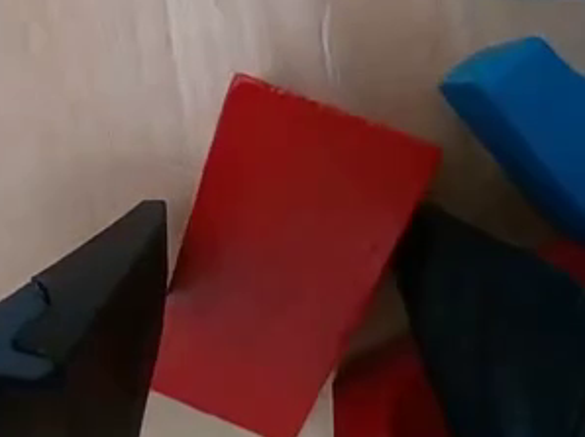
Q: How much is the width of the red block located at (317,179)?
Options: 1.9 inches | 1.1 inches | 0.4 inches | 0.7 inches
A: 1.1 inches
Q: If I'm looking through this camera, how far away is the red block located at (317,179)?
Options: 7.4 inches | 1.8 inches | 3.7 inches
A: 3.7 inches
